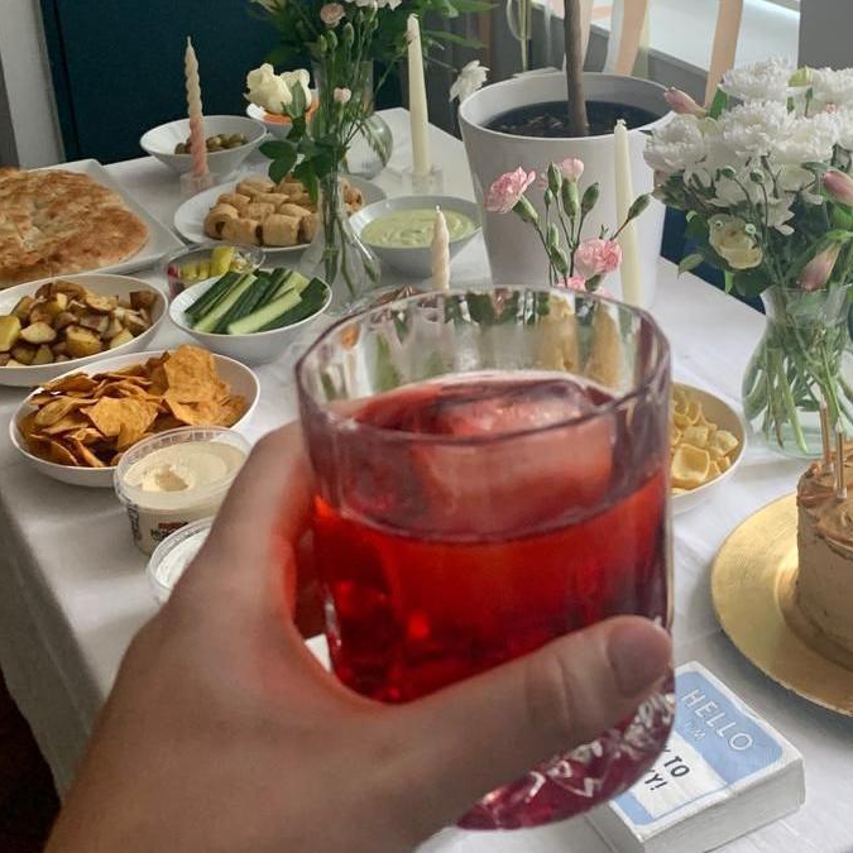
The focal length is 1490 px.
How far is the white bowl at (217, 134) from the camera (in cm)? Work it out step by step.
Edge pixels: (139, 141), (261, 141)
Real size ≈ 16.2 cm
Size in the image = 261 - 139 = 122 px
Distance = focal length · real size / size in the image = 1490 · 16.2 / 122 = 197.9 cm
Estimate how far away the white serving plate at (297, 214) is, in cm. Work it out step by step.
Edge pixels: (181, 203), (360, 210)
Real size ≈ 21.1 cm
Size in the image = √((360 - 181)² + (210 - 203)²) = 179 px
Distance = focal length · real size / size in the image = 1490 · 21.1 / 179 = 175.6 cm
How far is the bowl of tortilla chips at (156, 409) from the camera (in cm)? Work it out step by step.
Edge pixels: (27, 459), (236, 360)
Real size ≈ 19.7 cm
Size in the image = √((236 - 27)² + (459 - 360)²) = 231 px
Distance = focal length · real size / size in the image = 1490 · 19.7 / 231 = 127.1 cm
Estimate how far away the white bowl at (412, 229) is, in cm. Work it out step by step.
Edge pixels: (353, 225), (480, 226)
Real size ≈ 13.8 cm
Size in the image = √((480 - 353)² + (226 - 225)²) = 127 px
Distance = focal length · real size / size in the image = 1490 · 13.8 / 127 = 161.9 cm
